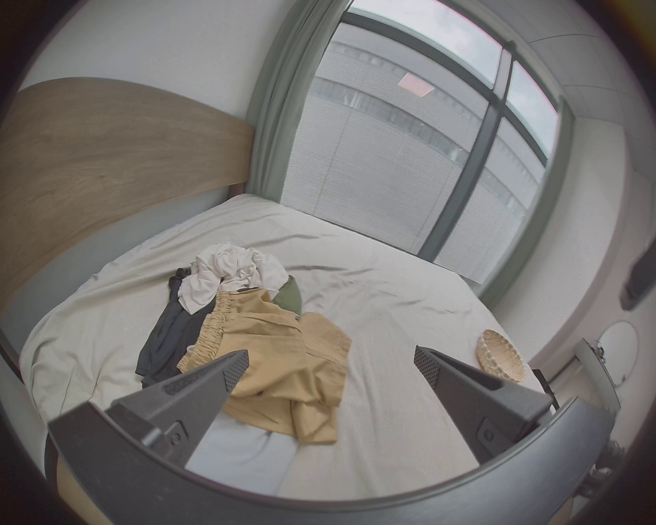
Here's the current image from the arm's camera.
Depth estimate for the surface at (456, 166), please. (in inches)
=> Approx. 46.2 inches.
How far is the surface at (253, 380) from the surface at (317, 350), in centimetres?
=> Approx. 13.8 centimetres.
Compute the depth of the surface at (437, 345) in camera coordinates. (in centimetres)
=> Approx. 53.0 centimetres.
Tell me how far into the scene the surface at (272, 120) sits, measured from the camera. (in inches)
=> Approx. 36.0 inches.
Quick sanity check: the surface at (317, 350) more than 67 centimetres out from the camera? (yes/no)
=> No.
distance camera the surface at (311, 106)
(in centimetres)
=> Approx. 102.4 centimetres.
